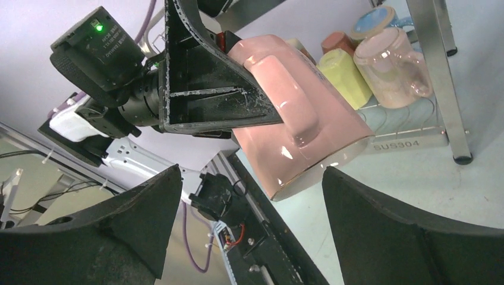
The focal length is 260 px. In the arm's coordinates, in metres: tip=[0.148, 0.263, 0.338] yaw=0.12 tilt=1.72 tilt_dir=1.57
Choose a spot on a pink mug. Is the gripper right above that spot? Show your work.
Pink mug: at (323, 135)
Spot straight below the gripper: (266, 184)
Error right in the image ≈ 0.044 m
Error up in the image ≈ 0.008 m
Image right, in the arm's axes = (cos(yaw), sin(yaw)) = (cos(0.12), sin(0.12)) = (0.993, 0.120)
Image up, in the arm's axes = (-sin(yaw), cos(yaw)) = (-0.120, 0.993)
Move = error right × image right + error up × image up = 0.044 × (0.993, 0.120) + 0.008 × (-0.120, 0.993) = (0.043, 0.013) m
Goal = tip + move = (0.148, 0.263) + (0.043, 0.013) = (0.191, 0.276) m
Distance to move = √(0.043² + 0.013²) = 0.045 m
Lined up (within 0.02 m)? 0.045 ≥ 0.02, so no
